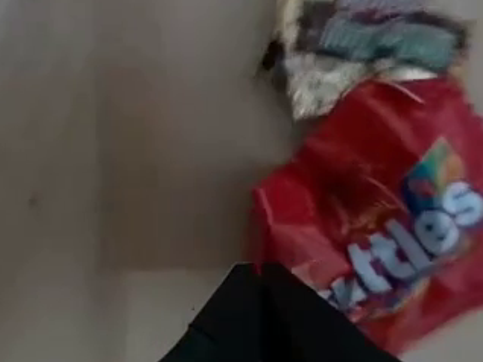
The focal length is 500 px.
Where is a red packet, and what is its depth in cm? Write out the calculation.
Position in the image: (400, 218)
Edge pixels: (325, 120), (456, 316)
Size in pixels = sqrt((456 - 325)^2 + (316 - 120)^2) = 236 px
Physical size ≈ 5.6 cm
Distance from the camera = focal length * physical size / size in pixels = 500 * 5.6 / 236 = 11.9 cm
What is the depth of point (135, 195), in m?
0.119
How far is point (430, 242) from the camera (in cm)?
10.9
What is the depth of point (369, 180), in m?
0.112
